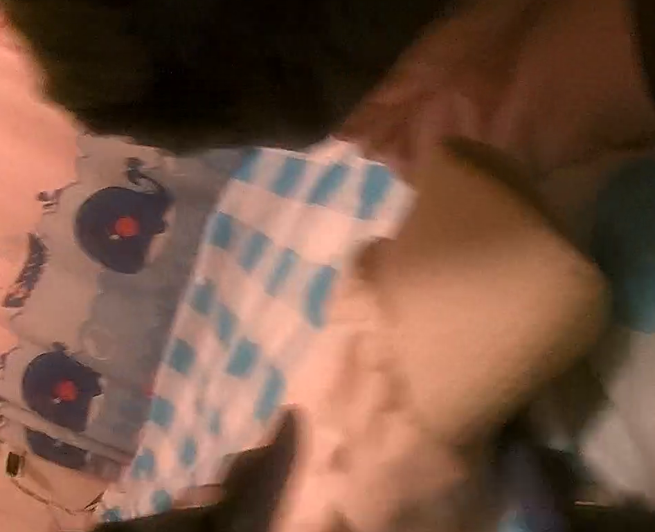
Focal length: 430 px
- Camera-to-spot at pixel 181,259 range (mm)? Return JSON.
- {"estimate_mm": 959}
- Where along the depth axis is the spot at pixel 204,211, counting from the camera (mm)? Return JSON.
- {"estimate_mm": 964}
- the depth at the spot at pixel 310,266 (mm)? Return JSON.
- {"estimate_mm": 435}
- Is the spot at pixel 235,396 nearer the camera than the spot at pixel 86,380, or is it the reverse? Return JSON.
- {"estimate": "spot at pixel 235,396"}
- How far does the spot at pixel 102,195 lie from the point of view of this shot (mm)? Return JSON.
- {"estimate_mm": 889}
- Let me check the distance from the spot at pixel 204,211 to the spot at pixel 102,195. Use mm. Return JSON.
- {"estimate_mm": 254}
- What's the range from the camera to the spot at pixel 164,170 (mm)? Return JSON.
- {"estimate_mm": 902}
